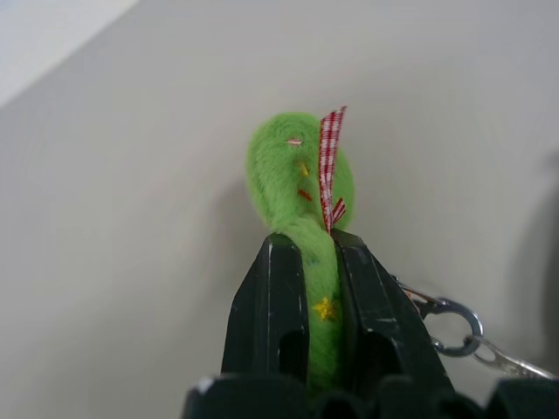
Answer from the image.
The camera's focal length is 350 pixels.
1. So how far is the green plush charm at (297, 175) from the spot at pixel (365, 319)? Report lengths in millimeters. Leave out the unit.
50
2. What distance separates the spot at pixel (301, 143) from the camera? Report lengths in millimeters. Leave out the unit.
105
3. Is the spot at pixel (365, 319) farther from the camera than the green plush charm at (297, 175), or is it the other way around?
green plush charm at (297, 175)
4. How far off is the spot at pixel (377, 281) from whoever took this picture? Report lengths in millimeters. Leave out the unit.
71
